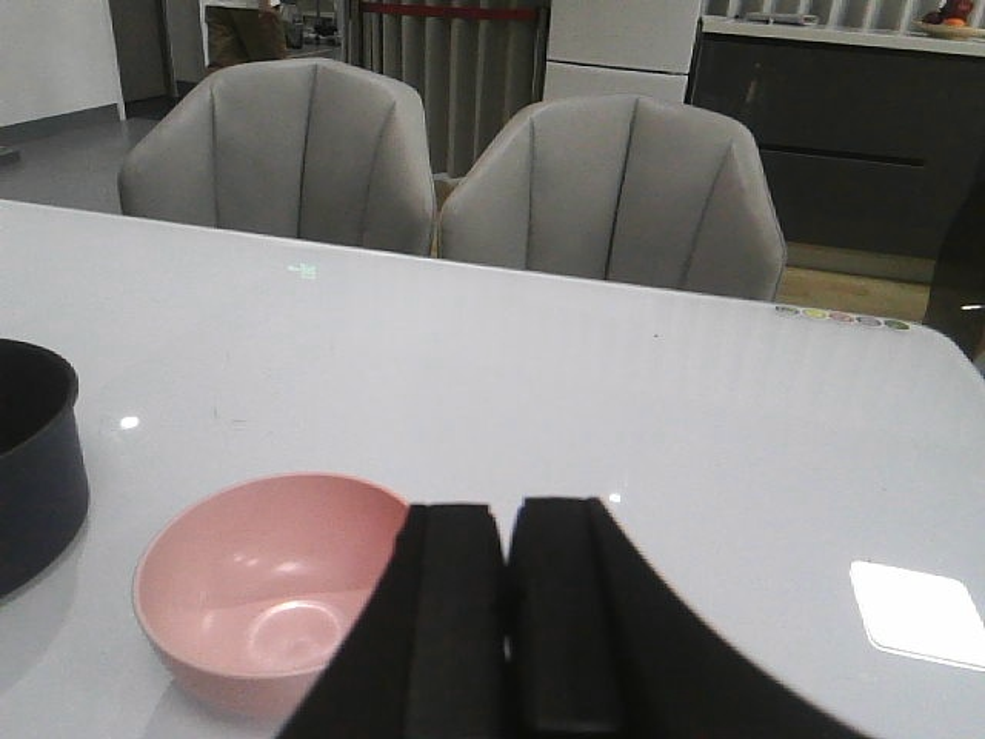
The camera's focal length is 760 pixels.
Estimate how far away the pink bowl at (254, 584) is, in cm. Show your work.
Actual size ≈ 12.8 cm
Edges: (189, 692), (315, 473)
Apparent size = √((315 - 189)² + (692 - 473)²) = 253 px
Depth = focal length × actual size / apparent size = 760 × 12.8 / 253 = 38.5 cm
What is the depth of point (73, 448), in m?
0.43
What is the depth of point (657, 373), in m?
0.68
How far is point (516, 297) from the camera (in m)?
0.82
